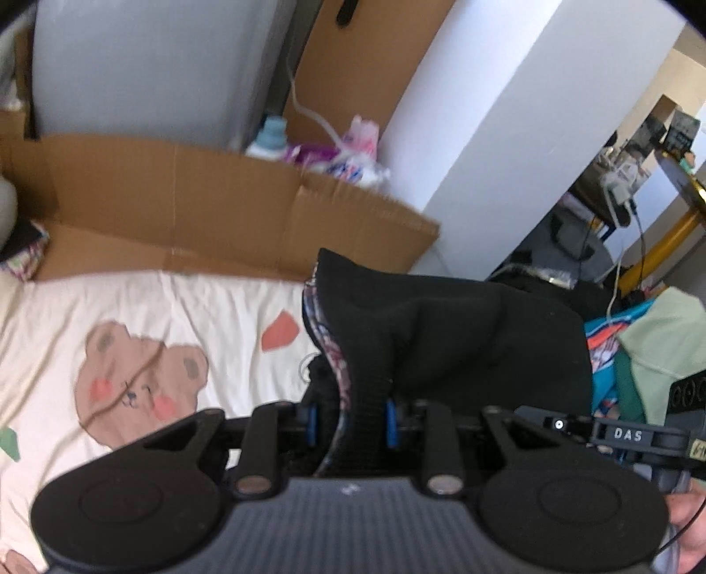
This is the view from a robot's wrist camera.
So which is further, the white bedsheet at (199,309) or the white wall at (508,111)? the white bedsheet
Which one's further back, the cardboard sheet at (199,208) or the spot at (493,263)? the spot at (493,263)
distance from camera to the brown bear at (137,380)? 38.6 cm
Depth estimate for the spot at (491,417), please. 8.3 cm
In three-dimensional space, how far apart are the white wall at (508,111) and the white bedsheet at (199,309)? 57.2 cm
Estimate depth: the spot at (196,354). 44.7 cm
